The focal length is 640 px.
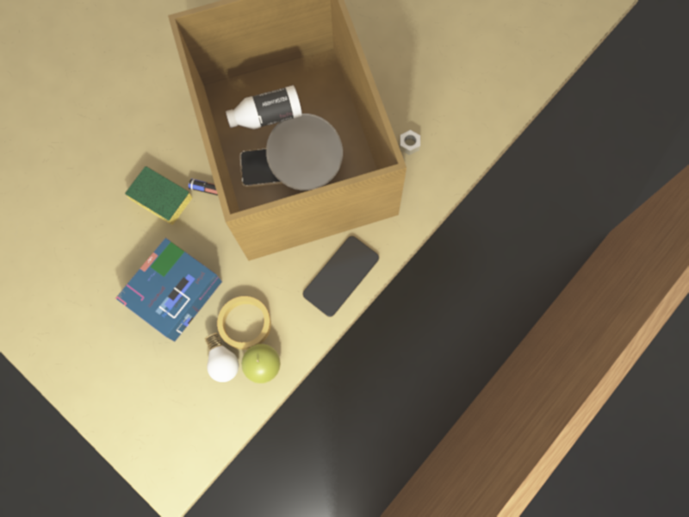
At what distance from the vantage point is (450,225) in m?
2.22

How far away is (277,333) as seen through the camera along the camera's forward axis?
1182 millimetres

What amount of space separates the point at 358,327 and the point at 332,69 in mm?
1012

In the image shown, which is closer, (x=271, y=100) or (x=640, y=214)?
(x=271, y=100)

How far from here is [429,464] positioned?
184.5 centimetres

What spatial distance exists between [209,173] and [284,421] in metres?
1.04

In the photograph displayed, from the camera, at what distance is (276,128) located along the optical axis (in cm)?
122.2

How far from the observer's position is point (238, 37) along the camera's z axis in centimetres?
121.8

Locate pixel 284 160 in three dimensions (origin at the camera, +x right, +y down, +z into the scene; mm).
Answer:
(-116, -189, 1248)

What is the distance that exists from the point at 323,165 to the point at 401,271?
3.214 feet

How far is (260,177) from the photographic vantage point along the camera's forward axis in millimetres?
1257

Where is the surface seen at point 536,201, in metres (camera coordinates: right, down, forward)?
(0.666, -0.199, 2.240)

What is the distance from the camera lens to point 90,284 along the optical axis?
1216mm

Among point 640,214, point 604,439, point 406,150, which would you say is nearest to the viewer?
point 406,150

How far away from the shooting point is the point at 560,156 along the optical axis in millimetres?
2285

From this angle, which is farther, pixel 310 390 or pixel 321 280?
pixel 310 390

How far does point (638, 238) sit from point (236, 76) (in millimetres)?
976
